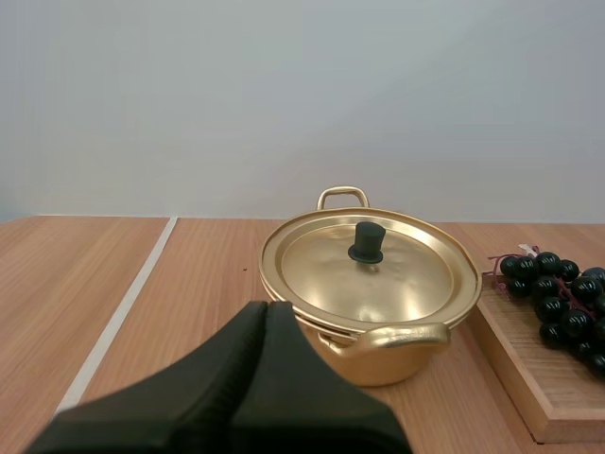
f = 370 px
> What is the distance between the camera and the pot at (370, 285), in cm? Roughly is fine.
About 26 centimetres
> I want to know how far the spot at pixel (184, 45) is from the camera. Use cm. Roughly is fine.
About 39 centimetres
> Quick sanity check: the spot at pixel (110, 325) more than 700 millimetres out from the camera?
No
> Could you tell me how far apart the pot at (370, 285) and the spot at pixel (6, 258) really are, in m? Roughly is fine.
About 0.39 metres
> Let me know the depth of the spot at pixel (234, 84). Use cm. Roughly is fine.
About 41 centimetres
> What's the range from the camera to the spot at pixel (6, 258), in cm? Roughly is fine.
About 39 centimetres
